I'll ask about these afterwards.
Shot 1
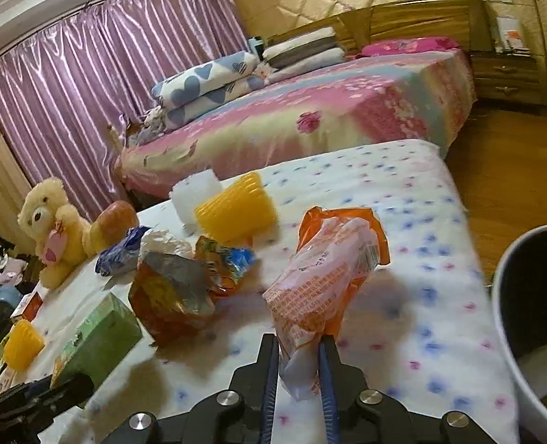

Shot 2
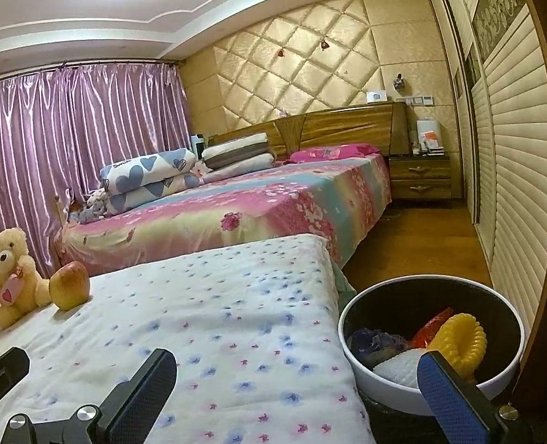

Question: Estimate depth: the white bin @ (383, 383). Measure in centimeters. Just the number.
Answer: 18.5

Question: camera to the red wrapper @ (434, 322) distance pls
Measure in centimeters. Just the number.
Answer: 30.8

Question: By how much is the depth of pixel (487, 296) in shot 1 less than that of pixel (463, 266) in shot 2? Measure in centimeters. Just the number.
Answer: 102.8

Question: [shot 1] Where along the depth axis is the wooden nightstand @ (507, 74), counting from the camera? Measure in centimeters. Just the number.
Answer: 133.0

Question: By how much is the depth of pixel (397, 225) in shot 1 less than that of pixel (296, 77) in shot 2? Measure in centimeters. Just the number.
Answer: 251.7

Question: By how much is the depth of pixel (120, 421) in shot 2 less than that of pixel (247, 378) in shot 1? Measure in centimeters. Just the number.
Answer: 2.3

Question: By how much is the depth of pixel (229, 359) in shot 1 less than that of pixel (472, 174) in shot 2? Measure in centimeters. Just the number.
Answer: 147.7

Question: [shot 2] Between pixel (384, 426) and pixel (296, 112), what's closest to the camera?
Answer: pixel (384, 426)

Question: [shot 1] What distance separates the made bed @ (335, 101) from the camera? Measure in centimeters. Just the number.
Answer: 67.9

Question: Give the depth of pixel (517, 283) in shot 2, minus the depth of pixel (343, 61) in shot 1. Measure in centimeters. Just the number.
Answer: -112.2

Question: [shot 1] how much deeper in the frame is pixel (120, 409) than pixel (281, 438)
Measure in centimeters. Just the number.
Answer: 5.0

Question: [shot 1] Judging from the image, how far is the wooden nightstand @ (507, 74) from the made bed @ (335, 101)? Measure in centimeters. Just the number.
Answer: 175.9

